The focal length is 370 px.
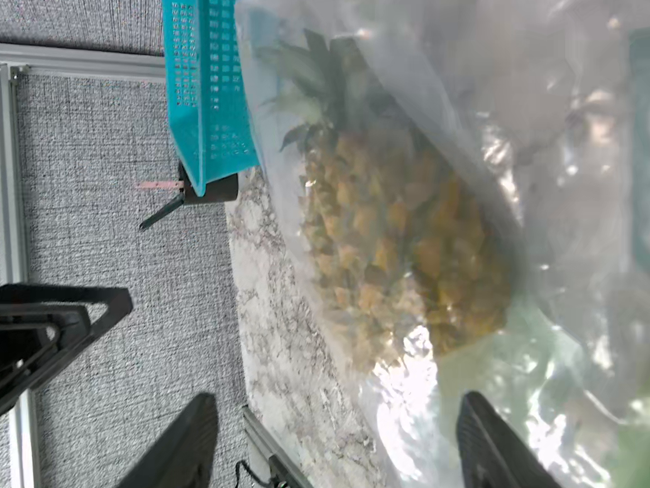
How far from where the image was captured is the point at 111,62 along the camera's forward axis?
0.776 m

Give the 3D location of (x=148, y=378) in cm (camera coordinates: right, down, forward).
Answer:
(-36.0, 25.1, 81.2)

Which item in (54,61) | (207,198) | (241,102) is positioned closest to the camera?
(241,102)

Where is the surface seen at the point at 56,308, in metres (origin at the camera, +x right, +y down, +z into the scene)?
(-0.145, 0.031, 0.211)

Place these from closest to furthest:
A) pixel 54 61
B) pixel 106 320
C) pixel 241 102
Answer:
pixel 106 320, pixel 241 102, pixel 54 61

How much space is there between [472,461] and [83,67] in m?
0.931

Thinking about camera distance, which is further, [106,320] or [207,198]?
[207,198]

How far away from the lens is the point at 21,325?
0.201 meters

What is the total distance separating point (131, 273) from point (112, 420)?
0.872 feet

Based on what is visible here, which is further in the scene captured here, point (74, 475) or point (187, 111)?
point (74, 475)

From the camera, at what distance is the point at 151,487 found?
2.82 inches

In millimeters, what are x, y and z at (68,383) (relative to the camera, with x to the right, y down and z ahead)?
(-485, 242, 756)

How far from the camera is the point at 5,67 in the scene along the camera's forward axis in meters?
0.703

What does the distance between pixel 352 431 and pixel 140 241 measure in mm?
614

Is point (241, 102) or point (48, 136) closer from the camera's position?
point (241, 102)

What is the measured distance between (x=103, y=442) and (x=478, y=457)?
2.893 feet

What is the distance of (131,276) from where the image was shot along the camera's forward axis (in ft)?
2.634

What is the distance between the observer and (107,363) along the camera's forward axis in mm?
782

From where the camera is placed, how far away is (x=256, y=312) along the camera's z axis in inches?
27.10

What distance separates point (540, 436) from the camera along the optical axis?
0.590 ft

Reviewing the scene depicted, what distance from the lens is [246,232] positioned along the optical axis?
0.699 meters

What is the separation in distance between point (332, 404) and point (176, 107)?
0.551 m
